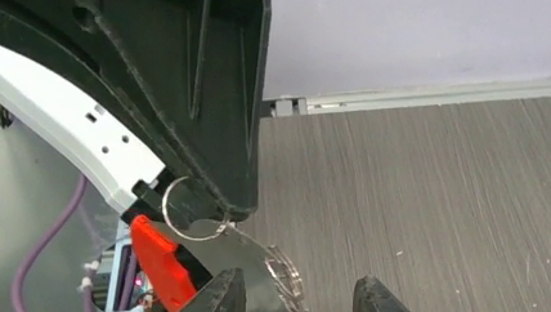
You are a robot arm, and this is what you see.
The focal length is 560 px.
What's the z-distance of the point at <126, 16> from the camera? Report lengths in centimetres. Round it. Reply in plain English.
Looking through the camera, the point at <126, 16> is about 19 cm away.

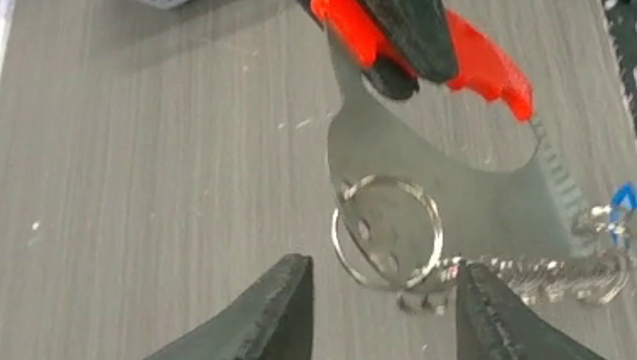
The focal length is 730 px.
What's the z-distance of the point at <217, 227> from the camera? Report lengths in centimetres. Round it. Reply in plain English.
Looking through the camera, the point at <217, 227> is about 66 cm away.

